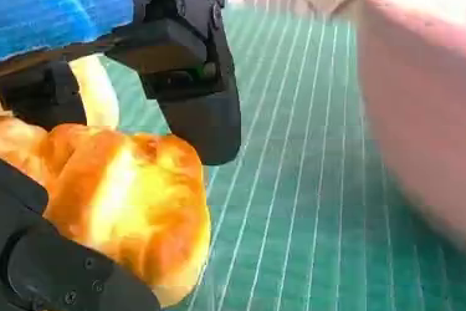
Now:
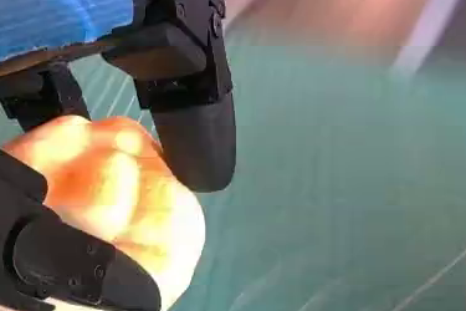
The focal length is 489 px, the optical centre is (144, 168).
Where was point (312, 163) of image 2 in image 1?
[276, 65]
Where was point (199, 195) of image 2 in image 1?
hidden
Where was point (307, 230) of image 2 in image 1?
[263, 98]
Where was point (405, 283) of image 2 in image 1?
[346, 128]
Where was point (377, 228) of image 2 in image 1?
[327, 100]
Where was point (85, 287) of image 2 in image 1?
on the gripper
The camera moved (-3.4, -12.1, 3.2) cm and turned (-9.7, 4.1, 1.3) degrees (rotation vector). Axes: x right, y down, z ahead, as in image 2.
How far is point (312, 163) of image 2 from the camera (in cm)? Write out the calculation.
Same point in image 1: (276, 65)
Lens distortion: small
Without the rotation = (276, 65) rotated by (9.7, -4.1, -1.3) degrees = (241, -26)
Parallax in y = -26 − 163 = -189 px
Pixels from centre = -26 − 168 = -194 px
Depth = (focal length × move down − pixels from centre × move ahead) / parallax = (489 × (-12.1) − (-194) × 3.2) / (-189) = (-5916.9 − (-620.8)) / (-189) = -5296.1 / (-189) = 28.0 cm
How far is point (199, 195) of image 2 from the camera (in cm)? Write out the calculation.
Same point in image 1: hidden, so can't triangulate
Depth ≈ 25.7 cm
